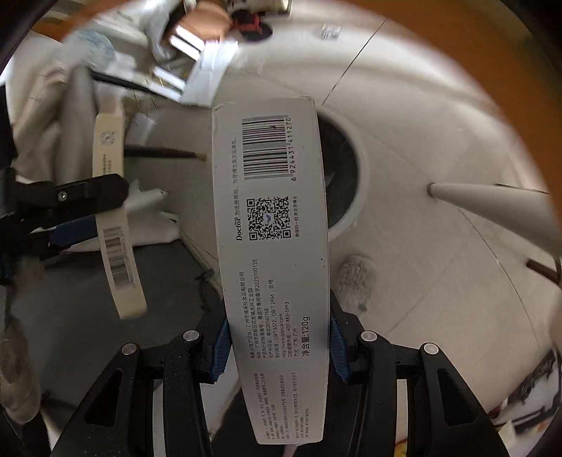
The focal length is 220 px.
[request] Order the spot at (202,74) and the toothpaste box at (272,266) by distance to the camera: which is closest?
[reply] the toothpaste box at (272,266)
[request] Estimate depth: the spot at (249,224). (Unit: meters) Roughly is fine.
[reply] around 0.09 metres
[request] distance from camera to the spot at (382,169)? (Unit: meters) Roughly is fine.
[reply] around 0.50 metres
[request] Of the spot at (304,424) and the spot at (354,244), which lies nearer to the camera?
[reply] the spot at (304,424)
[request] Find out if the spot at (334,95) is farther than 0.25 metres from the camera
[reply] yes
